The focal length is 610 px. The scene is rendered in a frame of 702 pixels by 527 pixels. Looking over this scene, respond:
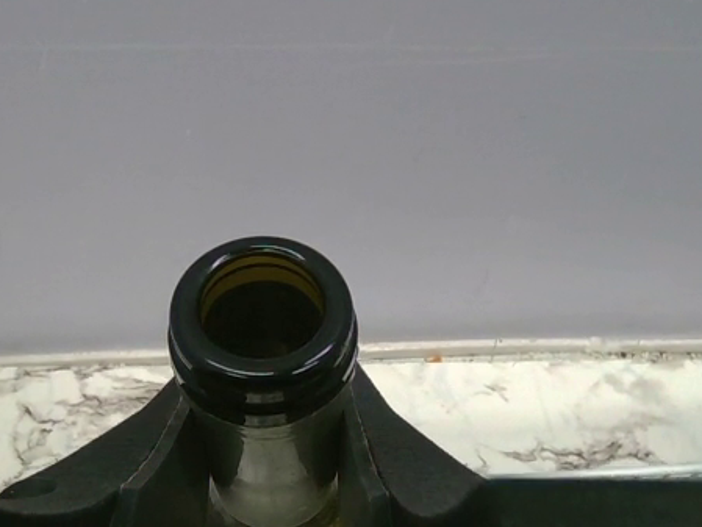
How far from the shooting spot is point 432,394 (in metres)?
0.441

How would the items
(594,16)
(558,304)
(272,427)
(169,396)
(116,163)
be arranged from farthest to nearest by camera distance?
(558,304) → (116,163) → (594,16) → (169,396) → (272,427)

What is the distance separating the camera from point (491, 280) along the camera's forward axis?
426 mm

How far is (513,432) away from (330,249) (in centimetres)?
18.2

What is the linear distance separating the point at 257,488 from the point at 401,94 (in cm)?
23.3

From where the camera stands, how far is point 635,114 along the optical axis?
0.328m

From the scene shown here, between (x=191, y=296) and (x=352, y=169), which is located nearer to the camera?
(x=191, y=296)

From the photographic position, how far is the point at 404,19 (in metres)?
0.274

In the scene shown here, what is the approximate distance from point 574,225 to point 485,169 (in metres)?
0.082

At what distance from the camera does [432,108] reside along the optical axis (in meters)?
0.311

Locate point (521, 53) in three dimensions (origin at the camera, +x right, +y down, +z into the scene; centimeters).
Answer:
(7.8, -9.6, 29.3)

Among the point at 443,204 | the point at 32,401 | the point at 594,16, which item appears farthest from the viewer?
the point at 32,401

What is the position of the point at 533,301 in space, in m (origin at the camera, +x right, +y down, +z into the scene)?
(0.130, 0.027, 0.448)

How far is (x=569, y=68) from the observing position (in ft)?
0.989

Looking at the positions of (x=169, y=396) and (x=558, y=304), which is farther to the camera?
(x=558, y=304)

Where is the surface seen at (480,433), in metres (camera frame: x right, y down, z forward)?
(0.089, 0.118, 0.424)

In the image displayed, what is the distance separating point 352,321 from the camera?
0.094m

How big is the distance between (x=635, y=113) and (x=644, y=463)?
0.236m

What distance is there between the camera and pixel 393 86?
0.299m

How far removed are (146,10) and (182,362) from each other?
21.6 cm

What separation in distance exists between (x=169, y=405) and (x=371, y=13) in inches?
8.40

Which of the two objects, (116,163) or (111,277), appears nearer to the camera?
(116,163)

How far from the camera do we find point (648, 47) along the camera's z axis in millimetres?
298
